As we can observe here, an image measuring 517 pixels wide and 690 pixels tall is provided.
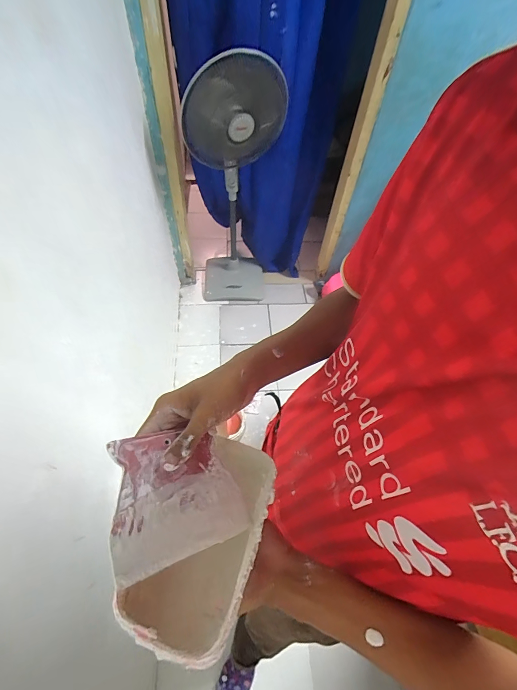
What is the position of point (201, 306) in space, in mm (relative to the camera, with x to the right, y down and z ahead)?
(-342, -228, 1981)

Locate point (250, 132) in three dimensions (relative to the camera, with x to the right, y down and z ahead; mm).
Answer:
(-34, -875, 1366)

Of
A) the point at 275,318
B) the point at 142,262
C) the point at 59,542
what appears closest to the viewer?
the point at 59,542

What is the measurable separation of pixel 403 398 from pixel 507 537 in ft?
0.325

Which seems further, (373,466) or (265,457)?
(265,457)

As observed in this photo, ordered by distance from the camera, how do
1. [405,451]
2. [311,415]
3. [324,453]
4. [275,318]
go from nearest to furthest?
1. [405,451]
2. [324,453]
3. [311,415]
4. [275,318]

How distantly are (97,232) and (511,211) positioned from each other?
153.4cm

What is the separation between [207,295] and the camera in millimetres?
1982

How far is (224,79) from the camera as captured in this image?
3.976ft

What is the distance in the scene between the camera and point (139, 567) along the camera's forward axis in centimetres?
24.6

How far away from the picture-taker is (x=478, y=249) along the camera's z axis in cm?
19.6

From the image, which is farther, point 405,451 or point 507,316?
point 405,451

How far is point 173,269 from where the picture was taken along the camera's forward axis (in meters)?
1.921

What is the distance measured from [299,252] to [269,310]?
0.568 meters

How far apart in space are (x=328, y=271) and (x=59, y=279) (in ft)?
4.827

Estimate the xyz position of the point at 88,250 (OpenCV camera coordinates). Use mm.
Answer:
(-751, -416, 1464)

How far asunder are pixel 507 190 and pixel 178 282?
1920 mm

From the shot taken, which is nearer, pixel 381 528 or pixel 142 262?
pixel 381 528

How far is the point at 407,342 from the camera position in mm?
241

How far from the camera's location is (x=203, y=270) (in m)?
2.195

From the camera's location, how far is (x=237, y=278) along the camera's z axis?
80.36 inches

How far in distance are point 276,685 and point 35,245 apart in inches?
69.35

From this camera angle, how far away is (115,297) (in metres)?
1.749
